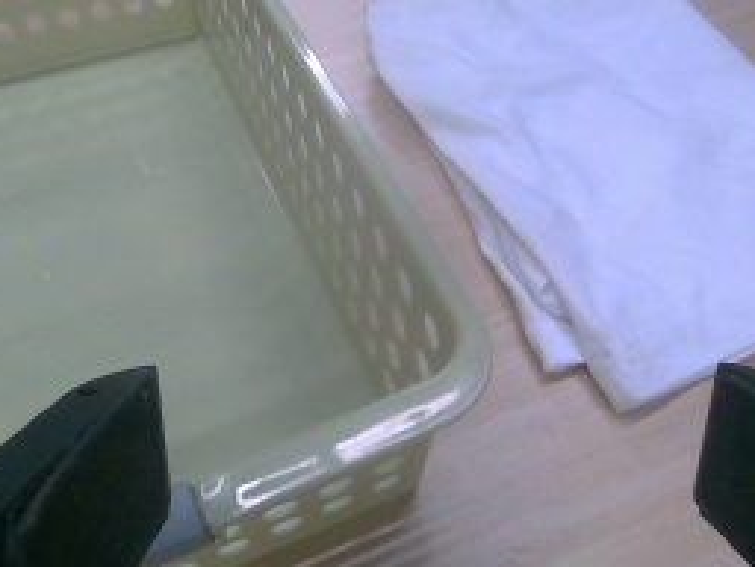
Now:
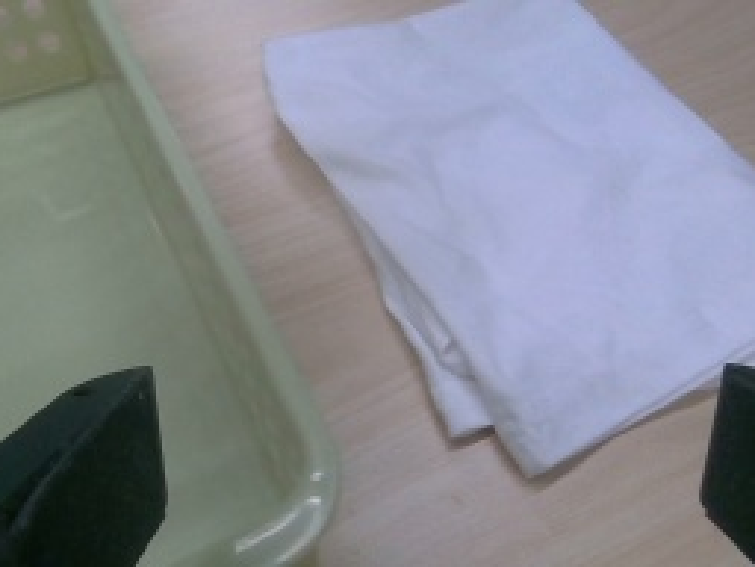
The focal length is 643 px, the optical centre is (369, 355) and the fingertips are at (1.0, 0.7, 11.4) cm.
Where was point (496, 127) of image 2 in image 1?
[587, 93]
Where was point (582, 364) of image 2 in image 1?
[673, 311]
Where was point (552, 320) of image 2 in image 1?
[644, 269]
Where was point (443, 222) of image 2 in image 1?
[539, 177]
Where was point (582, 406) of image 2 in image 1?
[673, 348]
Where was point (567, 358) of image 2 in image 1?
[659, 304]
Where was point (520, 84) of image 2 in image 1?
[611, 56]
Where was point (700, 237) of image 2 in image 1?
out of view
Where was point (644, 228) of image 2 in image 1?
[732, 192]
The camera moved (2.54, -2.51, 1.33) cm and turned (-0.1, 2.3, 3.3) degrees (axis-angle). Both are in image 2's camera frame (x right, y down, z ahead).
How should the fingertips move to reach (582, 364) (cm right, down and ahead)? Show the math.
Match in image 1: (673, 311)
Lens distortion: small
Without the rotation = (673, 311) rotated by (0.1, -2.3, -3.3) degrees = (639, 294)
Shift in y = 294 - 364 = -70 px
Pixels from centre = 294 - 355 = -61 px
Depth = (focal length · move down - pixels from centre · move ahead) / shift = (643 · (-2.51) - (-61) · 1.33) / (-70) = (-1613.93 - (-81.13)) / (-70) = -1532.8 / (-70) = 21.9 cm
Right of the camera = (x - centre x) · depth / focal length = (582 - 369) · 21.9 / 643 = 7.3 cm
Down from the camera = (y - centre y) · depth / focal length = (364 - 355) · 21.9 / 643 = 0.3 cm
Offset = (right, down, depth) - fingertips = (7.3, 0.3, 21.9) - (1.0, 0.7, 11.4) = (6.3, -0.4, 10.5) cm
Between the fingers? no
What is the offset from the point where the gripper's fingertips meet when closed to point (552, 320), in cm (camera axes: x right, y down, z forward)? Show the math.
Match in image 1: (644, 269)
Lens distortion: small
Without the rotation = (644, 269) rotated by (0.1, -2.3, -3.3) degrees = (609, 255)
Shift in y = 255 - 320 = -65 px
Pixels from centre = 255 - 355 = -100 px
Depth = (focal length · move down - pixels from centre · move ahead) / shift = (643 · (-2.51) - (-100) · 1.33) / (-65) = (-1613.93 - (-133)) / (-65) = -1480.93 / (-65) = 22.8 cm
Right of the camera = (x - centre x) · depth / focal length = (552 - 369) · 22.8 / 643 = 6.5 cm
Down from the camera = (y - centre y) · depth / focal length = (320 - 355) · 22.8 / 643 = -1.2 cm
Offset = (right, down, depth) - fingertips = (6.5, -1.2, 22.8) - (1.0, 0.7, 11.4) = (5.5, -1.9, 11.4) cm
Between the fingers? no
